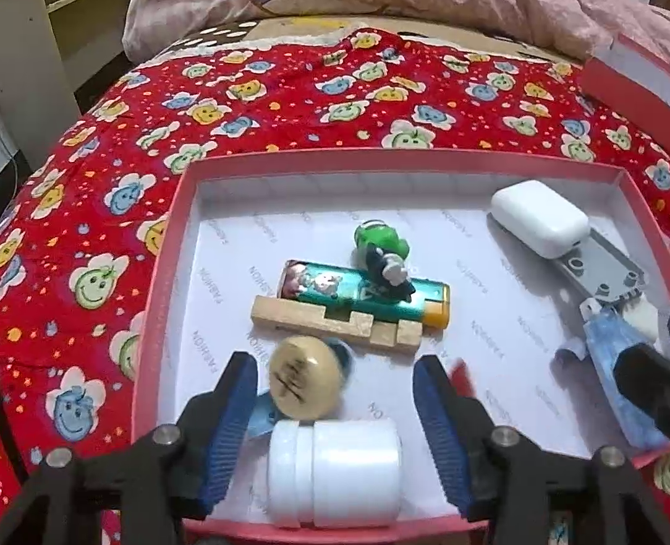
Input: What's the z-distance of the spot at (306, 502) from the camera? Round it.
Output: 10 cm
Input: Pick the nearer of the spot at (200, 203) and the spot at (575, 433).
Output: the spot at (575, 433)
Input: Which is nearer in depth, the spot at (374, 98) or the spot at (159, 305)?
Output: the spot at (159, 305)
Input: The spot at (478, 206) or the spot at (615, 309), farther from camera?
Output: the spot at (478, 206)
Input: what is distance between the spot at (478, 206) and the spot at (200, 203)
Round it.
Output: 16 cm
